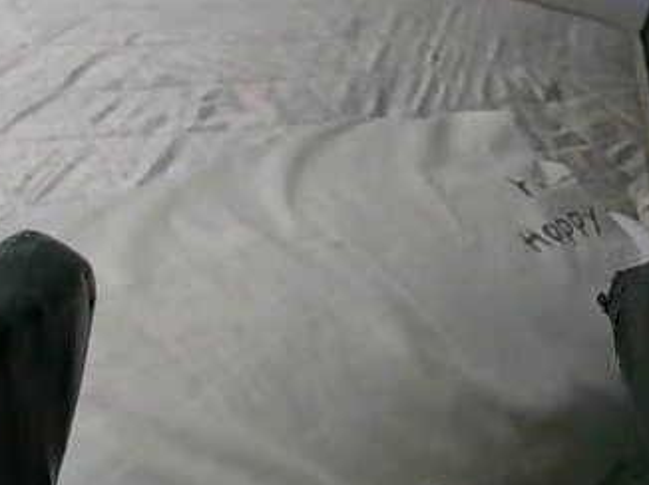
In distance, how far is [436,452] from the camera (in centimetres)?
35.6

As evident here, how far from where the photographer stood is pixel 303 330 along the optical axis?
0.366 m

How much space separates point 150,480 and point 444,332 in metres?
0.163

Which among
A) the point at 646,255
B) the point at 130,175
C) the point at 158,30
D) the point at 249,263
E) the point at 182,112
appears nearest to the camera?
the point at 249,263

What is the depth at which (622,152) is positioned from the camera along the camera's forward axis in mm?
916

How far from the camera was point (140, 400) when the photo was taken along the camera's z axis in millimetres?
319

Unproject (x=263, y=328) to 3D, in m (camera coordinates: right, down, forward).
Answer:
(-0.027, 0.038, 0.361)

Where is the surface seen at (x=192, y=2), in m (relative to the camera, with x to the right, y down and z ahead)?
(-0.165, -0.296, 1.009)

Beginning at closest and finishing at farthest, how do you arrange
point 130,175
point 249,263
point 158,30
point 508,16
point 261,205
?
point 249,263
point 261,205
point 130,175
point 158,30
point 508,16

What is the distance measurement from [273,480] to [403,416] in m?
0.069

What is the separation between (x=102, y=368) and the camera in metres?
0.326

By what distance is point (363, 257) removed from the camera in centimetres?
41.7

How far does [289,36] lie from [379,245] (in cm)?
61.2

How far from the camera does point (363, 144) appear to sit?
1.765 feet

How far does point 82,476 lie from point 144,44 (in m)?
0.684

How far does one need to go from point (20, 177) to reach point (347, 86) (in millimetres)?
390

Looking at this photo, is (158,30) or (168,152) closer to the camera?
(168,152)

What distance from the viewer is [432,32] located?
3.528 feet

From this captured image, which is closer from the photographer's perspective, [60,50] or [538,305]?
[538,305]

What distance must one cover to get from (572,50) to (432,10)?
0.636 ft

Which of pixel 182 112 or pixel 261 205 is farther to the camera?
pixel 182 112

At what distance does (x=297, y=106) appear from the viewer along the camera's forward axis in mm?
855

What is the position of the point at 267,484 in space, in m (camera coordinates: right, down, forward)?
(-0.022, 0.093, 0.313)
